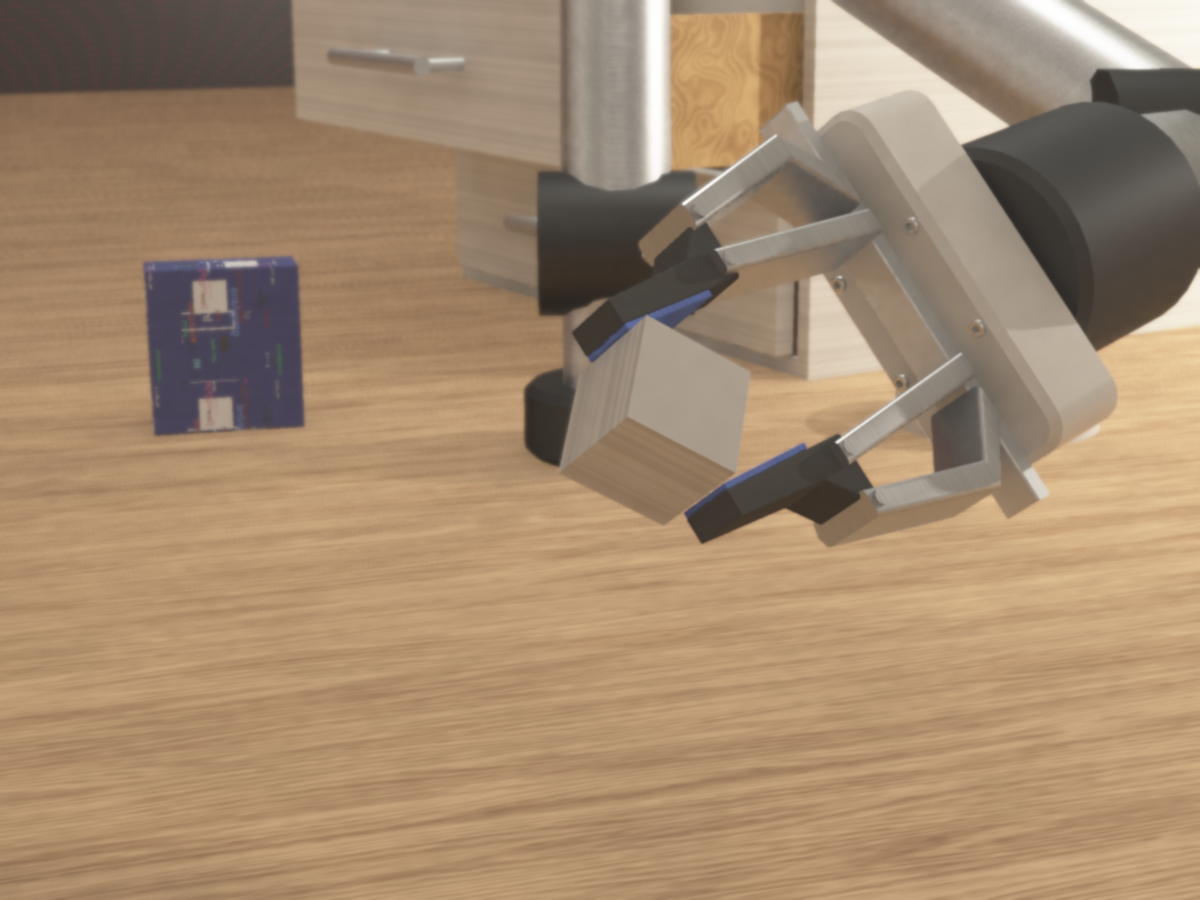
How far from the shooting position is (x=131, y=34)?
3.228 m

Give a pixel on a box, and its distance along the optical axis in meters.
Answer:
(224, 344), 1.013 meters

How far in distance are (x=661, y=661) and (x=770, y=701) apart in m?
0.051

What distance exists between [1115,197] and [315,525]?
401 mm

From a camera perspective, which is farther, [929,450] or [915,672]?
[929,450]

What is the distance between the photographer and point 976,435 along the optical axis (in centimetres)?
55.1

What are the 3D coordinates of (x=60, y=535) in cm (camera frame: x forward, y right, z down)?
(84.9, -22.7, 3.6)

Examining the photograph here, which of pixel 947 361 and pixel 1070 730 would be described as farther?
pixel 1070 730

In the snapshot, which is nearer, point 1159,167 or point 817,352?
point 1159,167

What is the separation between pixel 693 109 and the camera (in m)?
1.081

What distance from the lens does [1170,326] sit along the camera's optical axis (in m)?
1.283

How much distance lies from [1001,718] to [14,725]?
316 mm

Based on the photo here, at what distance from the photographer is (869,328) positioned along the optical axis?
23.03 inches

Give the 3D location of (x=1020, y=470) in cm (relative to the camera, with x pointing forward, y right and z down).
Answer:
(55.8, 11.6, 0.6)

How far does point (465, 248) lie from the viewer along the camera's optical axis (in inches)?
57.09

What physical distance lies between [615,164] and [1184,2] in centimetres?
47.9

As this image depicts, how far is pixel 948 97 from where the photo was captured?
1.149 m

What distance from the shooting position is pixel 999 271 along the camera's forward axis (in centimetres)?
56.6
